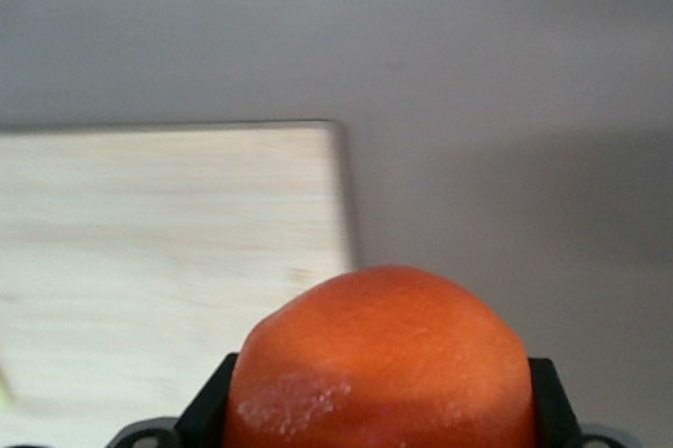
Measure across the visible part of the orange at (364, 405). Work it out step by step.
True span ~ 6.4 cm
Endpoints: (228, 405), (531, 405)
Span in the image = 531 - 228 = 303 px
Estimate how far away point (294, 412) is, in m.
0.120
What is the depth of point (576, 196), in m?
0.336
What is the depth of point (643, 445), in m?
0.390
